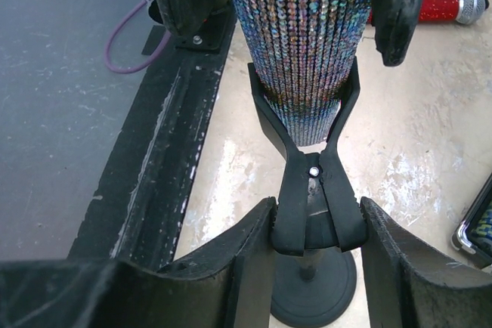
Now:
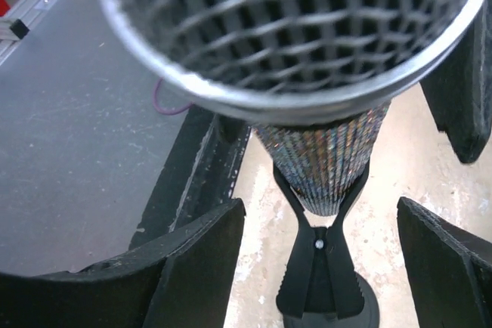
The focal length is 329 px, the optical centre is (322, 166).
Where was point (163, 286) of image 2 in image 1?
on the gripper
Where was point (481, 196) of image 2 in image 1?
[455, 155]
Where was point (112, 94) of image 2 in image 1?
[56, 52]
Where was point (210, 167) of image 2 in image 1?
[174, 130]
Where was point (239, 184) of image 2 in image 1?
[206, 147]
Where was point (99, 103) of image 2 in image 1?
[40, 61]
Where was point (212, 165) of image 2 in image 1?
[176, 128]
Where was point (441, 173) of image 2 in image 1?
[416, 132]
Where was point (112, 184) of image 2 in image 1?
[61, 149]
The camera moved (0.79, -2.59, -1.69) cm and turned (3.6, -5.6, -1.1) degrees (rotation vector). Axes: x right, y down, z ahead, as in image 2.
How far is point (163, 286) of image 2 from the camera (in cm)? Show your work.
In image 1: it moves with the camera, so can't triangulate
Depth ~ 7.2 cm
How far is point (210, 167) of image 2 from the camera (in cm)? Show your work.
In image 1: (174, 130)
Lens distortion: small
With the camera's turn undone = (174, 130) rotated by (-3.6, 5.6, 1.1) degrees = (212, 149)
Parallax in y = 149 - 167 = -18 px
Pixels from centre = 149 - 166 = -17 px
Depth = (focal length * move down - pixels from centre * move ahead) / parallax = (329 * (-2.59) - (-17) * (-1.69)) / (-18) = (-852.11 - 28.73) / (-18) = -880.84 / (-18) = 48.9 cm
